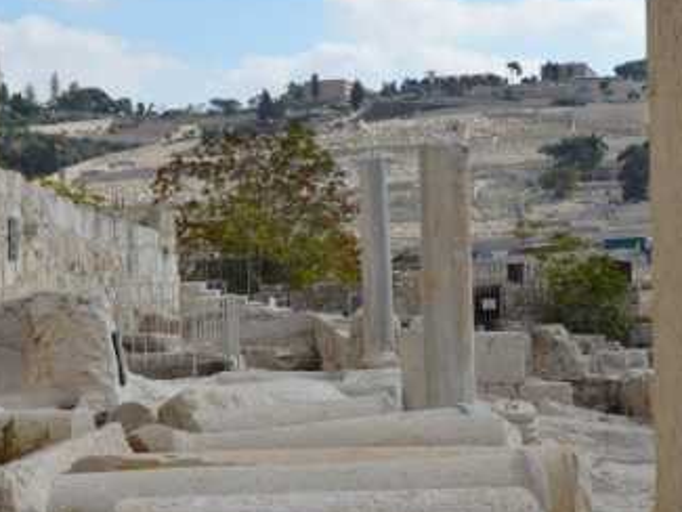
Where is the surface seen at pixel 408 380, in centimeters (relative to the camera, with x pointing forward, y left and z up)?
(1177, -55, -104)

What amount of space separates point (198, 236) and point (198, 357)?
21.9 m

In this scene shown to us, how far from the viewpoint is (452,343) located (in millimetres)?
10702

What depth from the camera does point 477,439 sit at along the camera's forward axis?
6.83 metres

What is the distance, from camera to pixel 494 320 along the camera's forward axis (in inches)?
1330

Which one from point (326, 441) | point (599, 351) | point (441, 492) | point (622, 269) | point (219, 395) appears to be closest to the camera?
point (441, 492)

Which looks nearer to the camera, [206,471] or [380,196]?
[206,471]

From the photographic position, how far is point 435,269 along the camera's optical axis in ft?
35.5

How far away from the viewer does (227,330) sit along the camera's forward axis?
16.2 m

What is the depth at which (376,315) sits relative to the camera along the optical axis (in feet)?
52.3

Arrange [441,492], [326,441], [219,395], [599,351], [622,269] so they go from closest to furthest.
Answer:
[441,492] < [326,441] < [219,395] < [599,351] < [622,269]

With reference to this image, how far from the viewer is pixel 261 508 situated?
15.2 feet

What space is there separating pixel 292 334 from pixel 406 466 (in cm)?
1760

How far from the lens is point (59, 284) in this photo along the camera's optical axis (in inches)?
502

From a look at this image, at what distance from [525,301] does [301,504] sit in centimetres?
2981

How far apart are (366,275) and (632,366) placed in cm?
955

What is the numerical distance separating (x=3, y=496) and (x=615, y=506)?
557 centimetres

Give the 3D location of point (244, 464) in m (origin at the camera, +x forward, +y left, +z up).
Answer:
(5.82, 0.40, -0.87)

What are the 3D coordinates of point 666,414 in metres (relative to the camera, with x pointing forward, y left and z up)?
(4.55, -1.01, -0.50)

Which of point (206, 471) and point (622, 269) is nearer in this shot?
point (206, 471)

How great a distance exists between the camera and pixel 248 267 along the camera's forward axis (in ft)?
110

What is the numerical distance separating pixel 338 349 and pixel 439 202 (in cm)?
889

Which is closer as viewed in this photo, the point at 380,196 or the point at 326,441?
the point at 326,441
